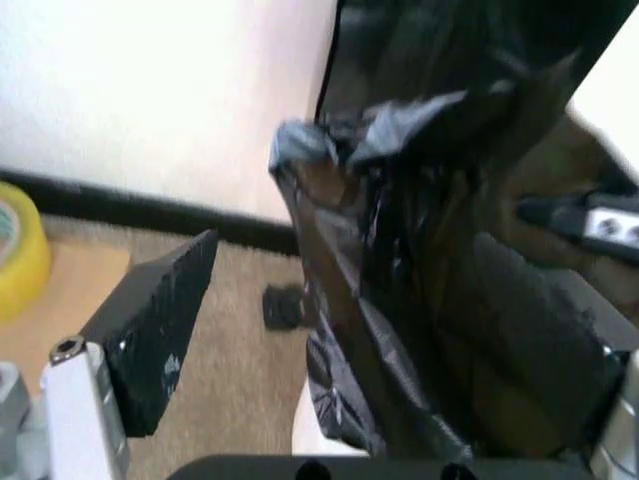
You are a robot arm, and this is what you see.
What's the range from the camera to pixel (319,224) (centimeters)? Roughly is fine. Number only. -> 21
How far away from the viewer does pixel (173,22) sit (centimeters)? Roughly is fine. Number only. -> 34
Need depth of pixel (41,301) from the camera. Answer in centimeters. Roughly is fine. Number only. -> 34
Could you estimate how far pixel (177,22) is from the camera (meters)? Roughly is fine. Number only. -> 0.34
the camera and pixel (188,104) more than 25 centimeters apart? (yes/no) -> Yes.
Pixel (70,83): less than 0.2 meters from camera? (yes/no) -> No.
